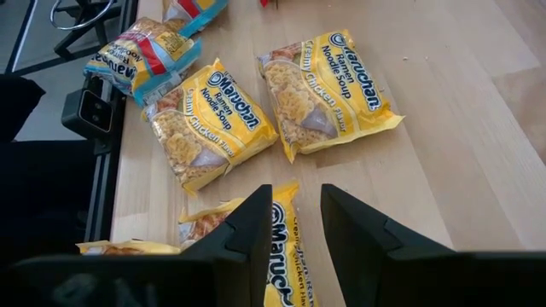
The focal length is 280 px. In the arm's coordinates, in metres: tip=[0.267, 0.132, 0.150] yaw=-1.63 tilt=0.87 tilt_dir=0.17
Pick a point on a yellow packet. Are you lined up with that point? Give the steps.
Yellow packet: pixel (286, 251)
Where the gripper would land if lowered vertically: (329, 256)
Gap right in the picture ≈ -0.031 m
Gap up in the picture ≈ 0.000 m
Picture right, in the arm's axes = (cos(yaw), sin(yaw)) = (cos(-1.63), sin(-1.63)) = (-0.059, -0.998)
Picture up, in the arm's axes = (-sin(yaw), cos(yaw)) = (0.998, -0.059)
Move = gap right × picture right + gap up × picture up = -0.031 × (-0.059, -0.998) + 0.000 × (0.998, -0.059) = (0.002, 0.031) m
Goal = tip + move = (0.267, 0.132) + (0.002, 0.031) = (0.269, 0.163) m
Distance to move = √(0.002² + 0.031²) = 0.031 m
Lined up (within 0.02 m)? 0.031 ≥ 0.02, so no
